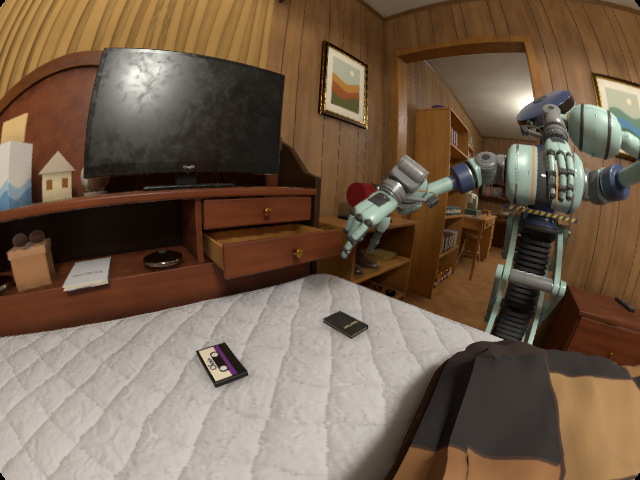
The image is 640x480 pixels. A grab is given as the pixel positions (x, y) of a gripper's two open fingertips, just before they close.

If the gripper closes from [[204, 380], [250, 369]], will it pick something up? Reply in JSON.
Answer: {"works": true}

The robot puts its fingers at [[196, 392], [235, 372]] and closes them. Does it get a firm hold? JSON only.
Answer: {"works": false, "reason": "finger_hits_object"}

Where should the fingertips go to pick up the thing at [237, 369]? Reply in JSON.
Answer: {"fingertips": [[199, 371], [241, 357]]}

